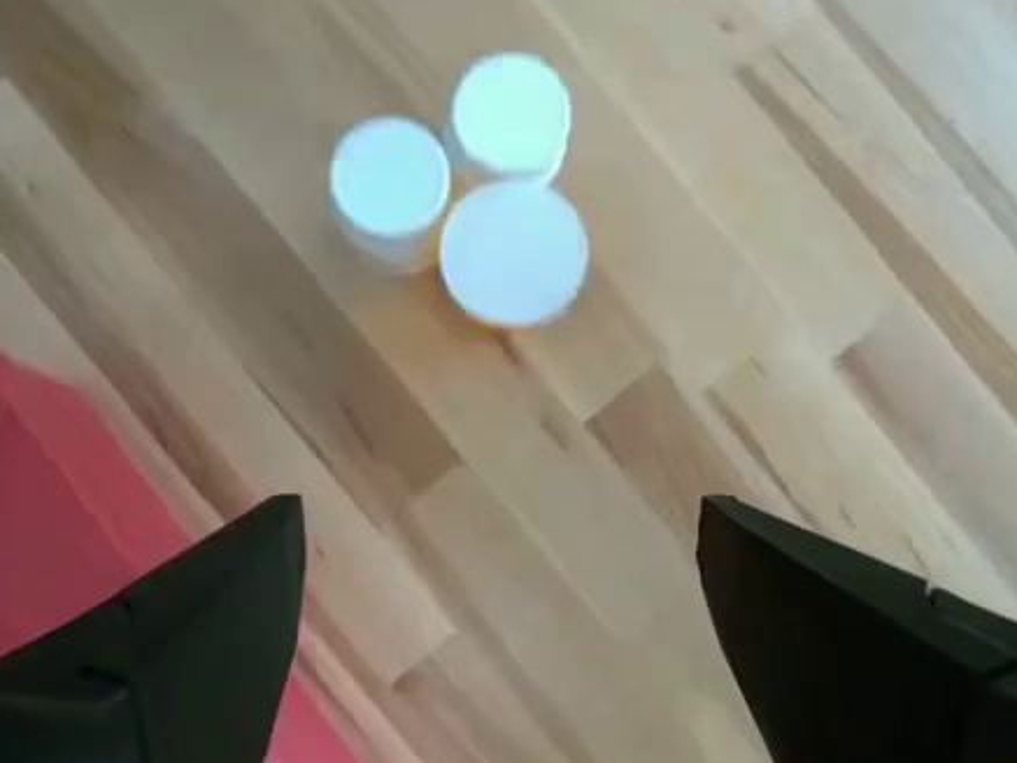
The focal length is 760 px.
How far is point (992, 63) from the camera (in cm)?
29.6
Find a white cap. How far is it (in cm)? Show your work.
Pixel: (513, 250)
Opposite edges: (441, 254), (587, 254)
Size in pixels = 587 - 441 = 146 px
Physical size ≈ 4.4 cm
Distance = focal length × physical size / size in pixels = 760 × 4.4 / 146 = 22.9 cm
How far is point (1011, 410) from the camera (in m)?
0.295
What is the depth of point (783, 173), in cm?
29.5
